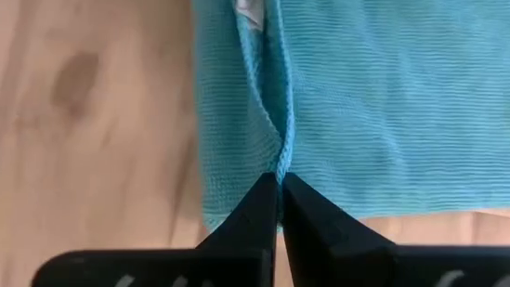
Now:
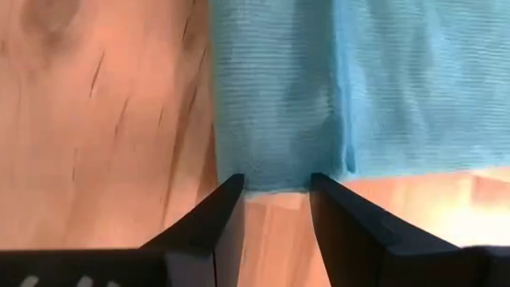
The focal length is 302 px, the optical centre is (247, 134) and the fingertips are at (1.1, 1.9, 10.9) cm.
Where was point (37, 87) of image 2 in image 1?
[61, 149]
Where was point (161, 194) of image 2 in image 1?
[165, 236]
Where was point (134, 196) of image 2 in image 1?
[140, 239]
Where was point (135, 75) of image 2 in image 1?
[140, 138]
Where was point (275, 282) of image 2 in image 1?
out of view
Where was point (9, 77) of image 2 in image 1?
[40, 144]
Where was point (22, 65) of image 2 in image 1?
[50, 134]
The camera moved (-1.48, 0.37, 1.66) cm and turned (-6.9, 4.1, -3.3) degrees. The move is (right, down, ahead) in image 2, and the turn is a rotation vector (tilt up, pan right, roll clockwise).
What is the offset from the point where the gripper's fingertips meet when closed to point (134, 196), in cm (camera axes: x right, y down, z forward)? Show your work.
Same point in image 1: (140, 239)
Lens distortion: small
Corrected for the turn = (140, 239) rotated by (6.9, -4.1, 3.3) degrees = (114, 195)
Shift in x = 114 - 134 = -20 px
Pixels from centre = 114 - 247 = -133 px
Depth = (focal length × move right - pixels from centre × move ahead) / shift = (302 × (-1.48) - (-133) × 1.66) / (-20) = (-446.96 - (-220.78)) / (-20) = -226.18 / (-20) = 11.3 cm
Right of the camera = (x - centre x) × depth / focal length = (134 - 247) × 11.3 / 302 = -4.2 cm
Down from the camera = (y - centre y) × depth / focal length = (196 - 134) × 11.3 / 302 = 2.3 cm
Offset = (right, down, depth) - fingertips = (-4.2, 2.3, 11.3) - (1.1, 1.9, 10.9) = (-5.3, 0.4, 0.4) cm
If I closed now, would that point be between the fingertips? no
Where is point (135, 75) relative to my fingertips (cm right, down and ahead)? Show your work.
Same point in image 1: (140, 138)
Lens distortion: small
Corrected for the turn = (140, 138) rotated by (6.9, -4.1, 3.3) degrees = (115, 94)
Shift in x = 115 - 135 = -20 px
Pixels from centre = 115 - 247 = -132 px
Depth = (focal length × move right - pixels from centre × move ahead) / shift = (302 × (-1.48) - (-132) × 1.66) / (-20) = (-446.96 - (-219.12)) / (-20) = -227.84 / (-20) = 11.4 cm
Right of the camera = (x - centre x) × depth / focal length = (135 - 247) × 11.4 / 302 = -4.2 cm
Down from the camera = (y - centre y) × depth / focal length = (75 - 134) × 11.4 / 302 = -2.2 cm
Offset = (right, down, depth) - fingertips = (-4.2, -2.2, 11.4) - (1.1, 1.9, 10.9) = (-5.3, -4.1, 0.5) cm
If I closed now, would that point be between the fingertips? no
